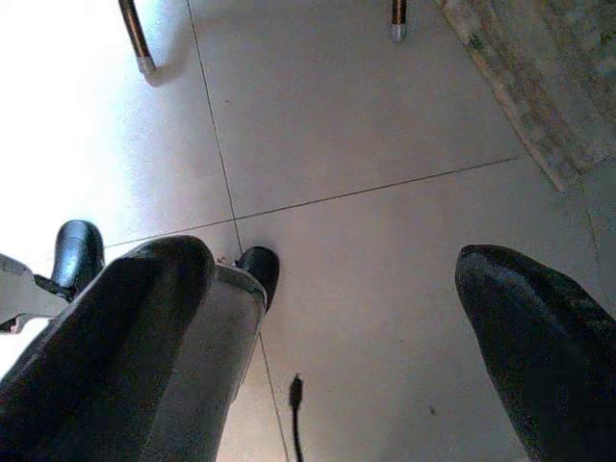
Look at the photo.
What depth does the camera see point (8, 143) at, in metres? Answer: Roughly 0.605 m.
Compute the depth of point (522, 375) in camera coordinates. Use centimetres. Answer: Roughly 7.5 cm.
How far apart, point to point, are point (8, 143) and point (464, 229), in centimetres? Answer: Roughly 73.1 cm.
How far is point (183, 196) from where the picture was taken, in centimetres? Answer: Roughly 61.0 cm.
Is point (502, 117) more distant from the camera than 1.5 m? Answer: No.
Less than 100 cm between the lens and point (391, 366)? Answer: Yes.
